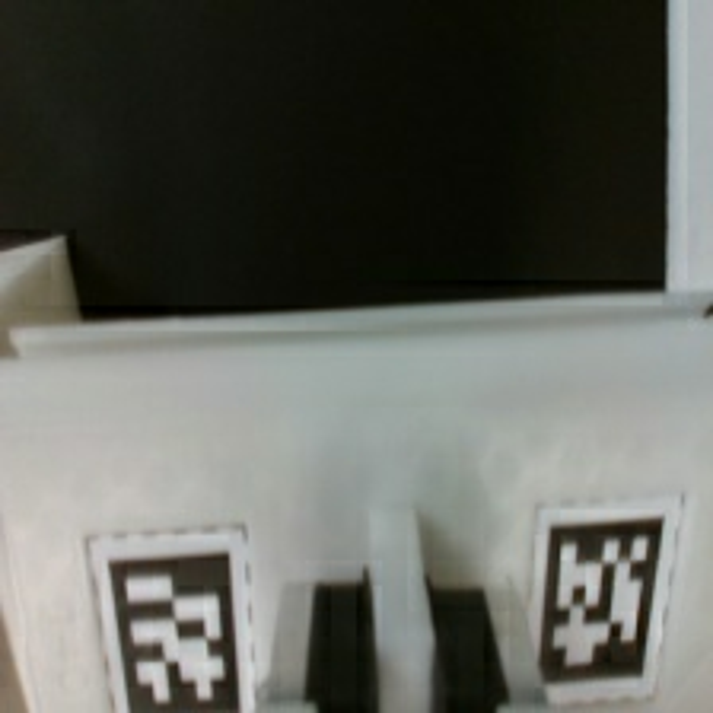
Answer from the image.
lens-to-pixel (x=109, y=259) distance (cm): 13.4
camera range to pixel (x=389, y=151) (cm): 13.5
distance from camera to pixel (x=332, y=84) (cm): 13.0
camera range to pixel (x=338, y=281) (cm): 14.0
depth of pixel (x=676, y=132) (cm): 14.1
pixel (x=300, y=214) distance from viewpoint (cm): 13.6
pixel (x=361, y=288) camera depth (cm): 14.1
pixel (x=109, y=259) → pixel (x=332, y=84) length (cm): 6.4
